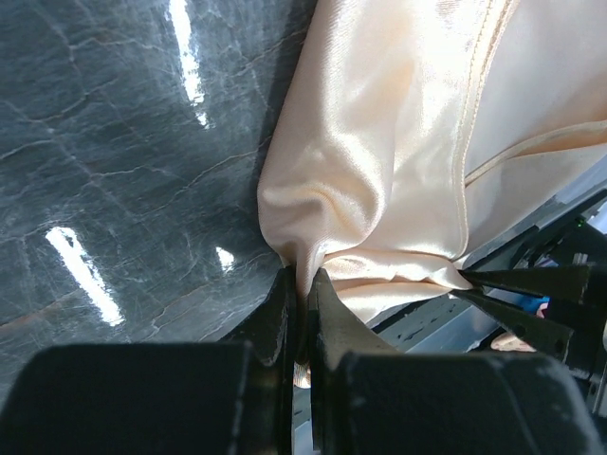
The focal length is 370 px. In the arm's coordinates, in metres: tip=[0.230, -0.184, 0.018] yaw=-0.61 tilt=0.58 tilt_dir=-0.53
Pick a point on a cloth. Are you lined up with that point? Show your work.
Cloth: pixel (437, 118)
Spot straight below the gripper: (289, 256)
Gap right in the picture ≈ 0.065 m
Gap up in the picture ≈ 0.047 m
Picture right, in the arm's axes = (cos(yaw), sin(yaw)) = (cos(-0.61), sin(-0.61)) = (0.820, -0.573)
Picture up, in the arm's axes = (-sin(yaw), cos(yaw)) = (0.573, 0.820)
Move = gap right × picture right + gap up × picture up = 0.065 × (0.820, -0.573) + 0.047 × (0.573, 0.820) = (0.080, 0.001) m
Target = tip + move = (0.230, -0.184) + (0.080, 0.001) = (0.310, -0.183) m
Length of the move = √(0.080² + 0.001²) = 0.080 m
Lined up (within 0.02 m)? 0.080 ≥ 0.02, so no
